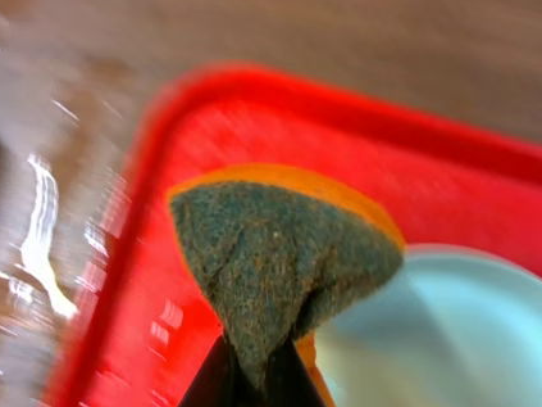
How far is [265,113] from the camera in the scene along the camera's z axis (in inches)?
8.80

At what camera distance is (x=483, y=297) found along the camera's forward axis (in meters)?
0.207

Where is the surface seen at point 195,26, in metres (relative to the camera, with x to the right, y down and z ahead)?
(-0.043, -0.101, 0.237)

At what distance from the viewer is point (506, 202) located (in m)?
0.225

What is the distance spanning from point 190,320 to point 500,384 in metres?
0.151

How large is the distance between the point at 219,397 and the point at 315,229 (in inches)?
1.36

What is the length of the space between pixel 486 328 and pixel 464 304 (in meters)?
0.015

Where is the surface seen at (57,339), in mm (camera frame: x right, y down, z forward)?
(-99, 63, 187)

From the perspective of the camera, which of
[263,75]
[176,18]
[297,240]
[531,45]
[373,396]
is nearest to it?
[297,240]

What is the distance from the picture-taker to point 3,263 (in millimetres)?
193

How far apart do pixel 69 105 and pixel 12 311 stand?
0.351 feet

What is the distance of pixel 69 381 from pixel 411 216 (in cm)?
18.1

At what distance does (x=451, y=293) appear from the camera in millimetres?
208

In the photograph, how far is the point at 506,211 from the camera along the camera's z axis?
0.733 feet

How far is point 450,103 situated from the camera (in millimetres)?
241

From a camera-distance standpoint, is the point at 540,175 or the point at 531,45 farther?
the point at 531,45

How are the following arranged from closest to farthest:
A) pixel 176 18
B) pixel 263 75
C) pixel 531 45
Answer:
pixel 263 75, pixel 176 18, pixel 531 45

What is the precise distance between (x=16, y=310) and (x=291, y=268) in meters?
0.167

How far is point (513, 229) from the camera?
0.221 meters

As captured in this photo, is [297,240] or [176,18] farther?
[176,18]

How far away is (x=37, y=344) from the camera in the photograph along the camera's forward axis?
0.185m

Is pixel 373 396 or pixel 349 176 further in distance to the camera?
pixel 349 176

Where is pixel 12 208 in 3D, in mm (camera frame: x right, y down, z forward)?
(-128, 3, 200)
